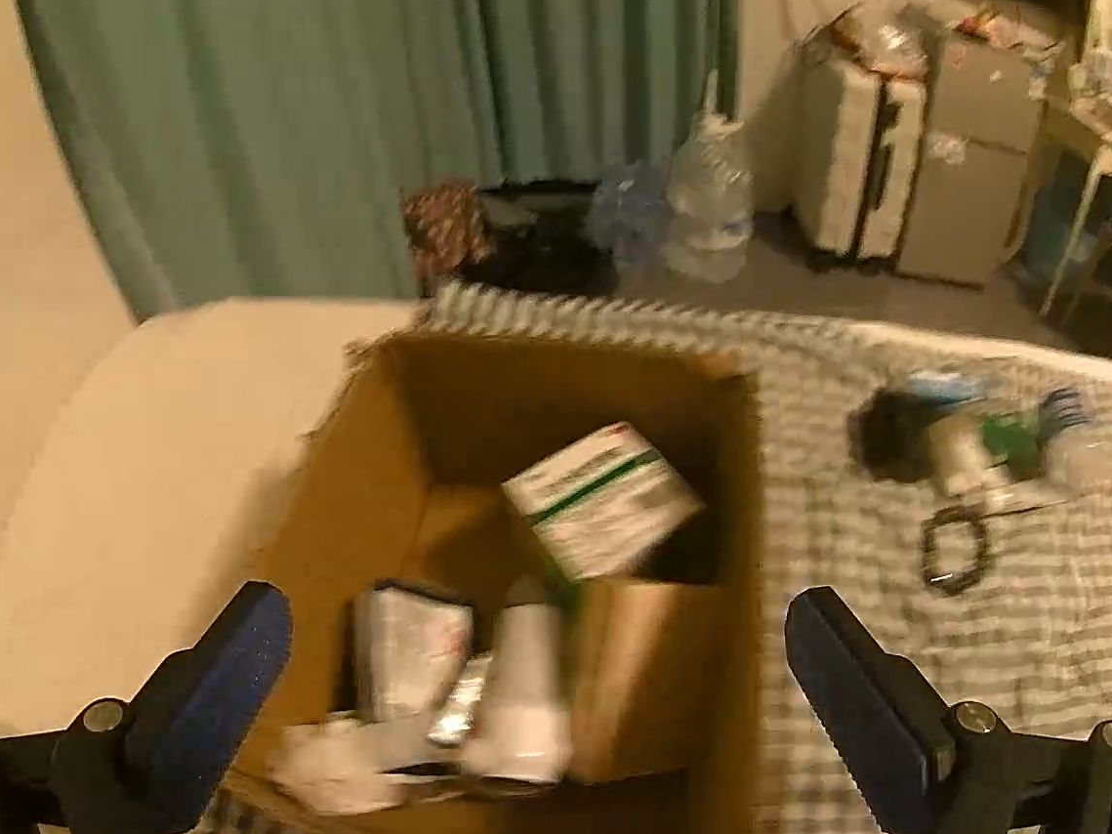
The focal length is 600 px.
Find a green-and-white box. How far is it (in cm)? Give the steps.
Position in the image: (605, 496)
Edge pixels: (535, 544), (673, 469)
Size in pixels = √((673 - 535)² + (544 - 469)²) = 157 px
Real size ≈ 8.6 cm
Depth = focal length × real size / size in pixels = 600 × 8.6 / 157 = 32.9 cm
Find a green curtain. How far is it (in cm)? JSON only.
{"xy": [364, 41], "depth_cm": 107.1}
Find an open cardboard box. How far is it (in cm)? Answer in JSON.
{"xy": [386, 433], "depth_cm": 35.4}
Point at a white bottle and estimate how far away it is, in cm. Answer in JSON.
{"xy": [525, 687], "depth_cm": 27.6}
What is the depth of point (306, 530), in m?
0.281
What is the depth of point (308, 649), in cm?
27.7
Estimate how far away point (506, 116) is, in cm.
188.0
